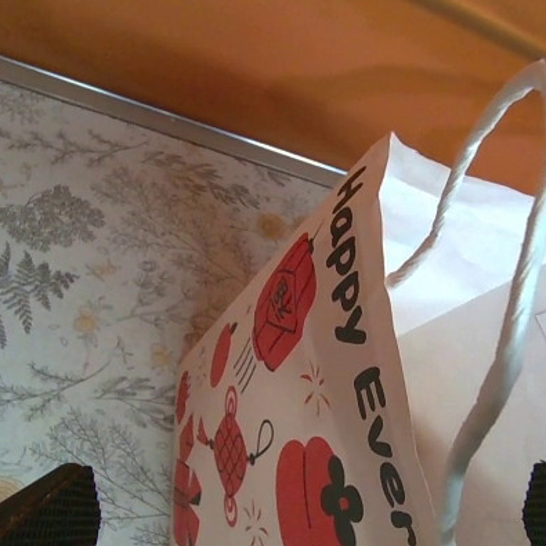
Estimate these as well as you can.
Given the wrist camera frame, should the end effector be moved up or down to point directly at the bag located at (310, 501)? Answer: down
I need the approach-axis distance from the fingertips to the bag. Answer in cm. No need to be exact. Number only. Answer: 7
